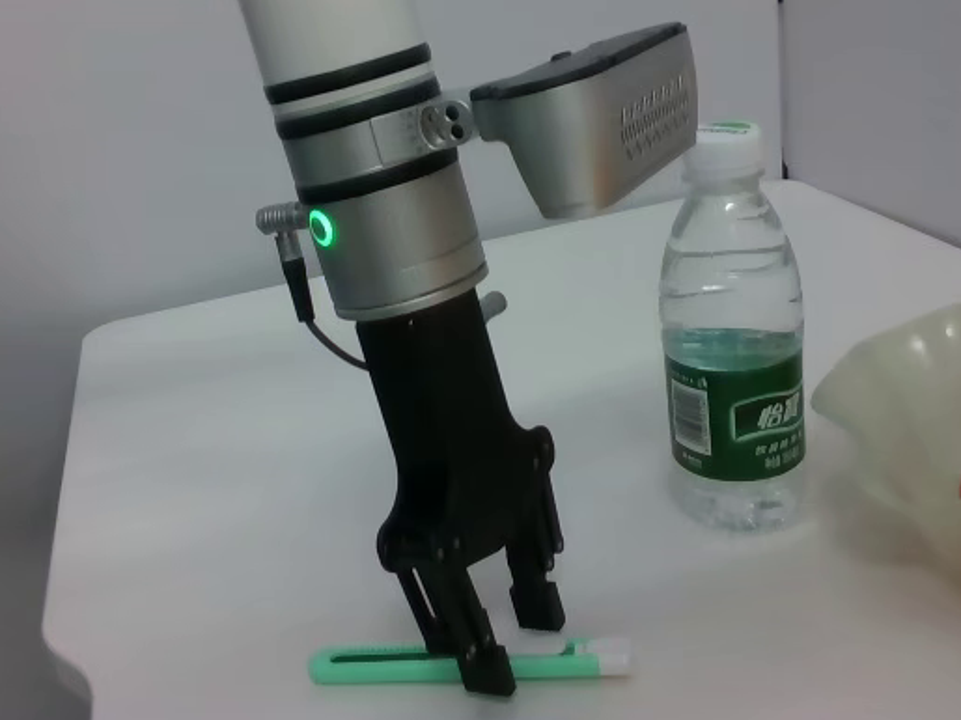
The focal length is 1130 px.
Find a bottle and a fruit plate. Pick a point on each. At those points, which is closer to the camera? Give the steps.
Bottle: pixel (732, 321), depth ≈ 47.1 cm
Fruit plate: pixel (919, 392), depth ≈ 53.9 cm
Compare the depths: 47.1 < 53.9
Closer to the camera: bottle
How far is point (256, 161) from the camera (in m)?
0.89
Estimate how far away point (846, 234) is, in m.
0.84
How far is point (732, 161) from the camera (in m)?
0.46
